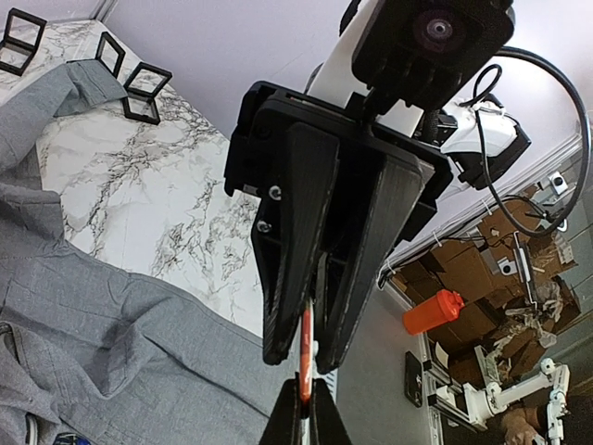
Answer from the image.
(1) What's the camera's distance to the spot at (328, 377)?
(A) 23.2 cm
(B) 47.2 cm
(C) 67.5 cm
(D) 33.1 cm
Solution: B
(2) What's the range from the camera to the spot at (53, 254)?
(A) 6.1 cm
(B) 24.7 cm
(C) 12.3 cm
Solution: B
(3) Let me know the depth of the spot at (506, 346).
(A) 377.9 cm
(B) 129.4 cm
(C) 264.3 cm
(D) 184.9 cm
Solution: C
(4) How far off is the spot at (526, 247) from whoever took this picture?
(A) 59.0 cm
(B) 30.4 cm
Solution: A
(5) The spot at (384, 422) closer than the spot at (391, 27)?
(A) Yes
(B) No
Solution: B
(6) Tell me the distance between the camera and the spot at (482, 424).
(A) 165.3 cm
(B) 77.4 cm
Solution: B
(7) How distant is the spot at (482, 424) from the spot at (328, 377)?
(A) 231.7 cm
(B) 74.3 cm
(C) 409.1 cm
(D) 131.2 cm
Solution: B
